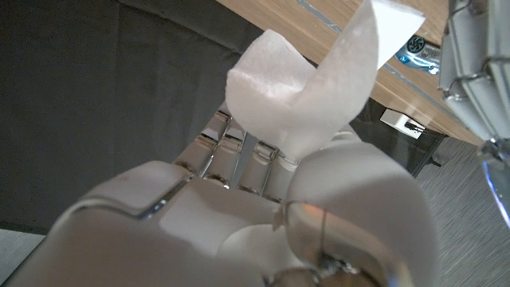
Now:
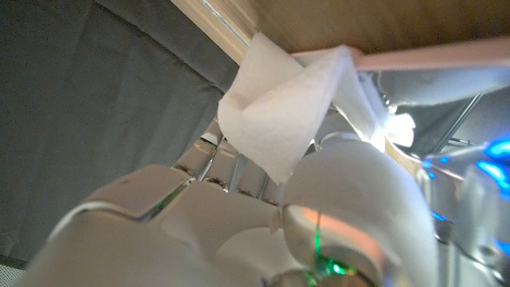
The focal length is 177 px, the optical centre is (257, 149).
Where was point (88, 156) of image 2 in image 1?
[147, 145]
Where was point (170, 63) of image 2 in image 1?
[192, 41]
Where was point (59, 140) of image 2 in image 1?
[122, 136]
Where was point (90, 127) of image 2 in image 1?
[142, 119]
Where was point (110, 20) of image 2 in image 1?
[136, 16]
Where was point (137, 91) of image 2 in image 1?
[171, 76]
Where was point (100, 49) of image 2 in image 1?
[135, 47]
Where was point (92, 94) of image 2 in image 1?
[137, 89]
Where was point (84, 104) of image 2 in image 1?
[134, 100]
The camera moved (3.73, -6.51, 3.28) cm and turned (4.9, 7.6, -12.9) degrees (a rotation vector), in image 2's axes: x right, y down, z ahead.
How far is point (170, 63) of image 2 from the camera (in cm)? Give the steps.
Match in image 1: (192, 41)
Lens distortion: small, but non-square pixels can throw off triangulation
Depth by eye: about 41.4 cm
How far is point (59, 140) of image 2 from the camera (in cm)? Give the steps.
Match in image 1: (122, 136)
Lens distortion: small
Corrected for the turn = (122, 136) rotated by (-4.9, -7.6, 12.9) degrees = (88, 115)
Parallax in x = 88 - 59 = 29 px
Pixels from centre = 88 - 257 = -169 px
Depth = (focal length * move right - pixels from centre * move ahead) / parallax = (177 * 3.73 - (-169) * 3.28) / 29 = (660.21 - (-554.32)) / 29 = 1214.53 / 29 = 41.9 cm
